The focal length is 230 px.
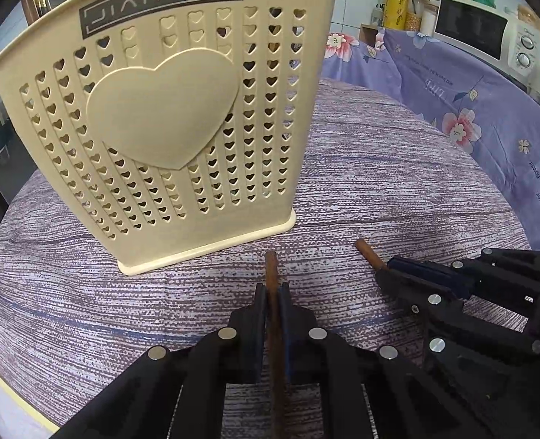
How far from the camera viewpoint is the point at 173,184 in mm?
97

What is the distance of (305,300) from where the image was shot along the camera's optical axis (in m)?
0.125

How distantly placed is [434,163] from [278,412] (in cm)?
30.3

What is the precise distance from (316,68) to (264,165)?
0.175 feet

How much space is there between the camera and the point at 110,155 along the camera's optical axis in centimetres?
7.2

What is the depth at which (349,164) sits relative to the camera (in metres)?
0.210

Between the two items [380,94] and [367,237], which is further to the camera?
[380,94]

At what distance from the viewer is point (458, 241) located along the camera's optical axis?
0.153 metres

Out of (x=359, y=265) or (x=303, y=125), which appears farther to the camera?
(x=359, y=265)

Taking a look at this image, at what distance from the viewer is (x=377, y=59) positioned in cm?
51.5

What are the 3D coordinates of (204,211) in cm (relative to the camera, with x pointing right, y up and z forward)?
(-3.5, 0.5, 11.9)

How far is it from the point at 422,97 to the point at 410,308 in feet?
2.624

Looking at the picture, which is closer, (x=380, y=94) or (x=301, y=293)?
(x=301, y=293)

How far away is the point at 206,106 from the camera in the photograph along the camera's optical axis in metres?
0.074

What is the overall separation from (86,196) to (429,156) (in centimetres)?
34.4

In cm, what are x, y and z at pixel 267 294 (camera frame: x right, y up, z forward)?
(-0.1, -4.1, 12.1)

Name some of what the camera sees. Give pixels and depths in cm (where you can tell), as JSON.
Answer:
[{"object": "cream holder", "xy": [161, 124], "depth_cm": 7.2}, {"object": "microwave", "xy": [484, 31]}]

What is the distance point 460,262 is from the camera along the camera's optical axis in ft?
0.311
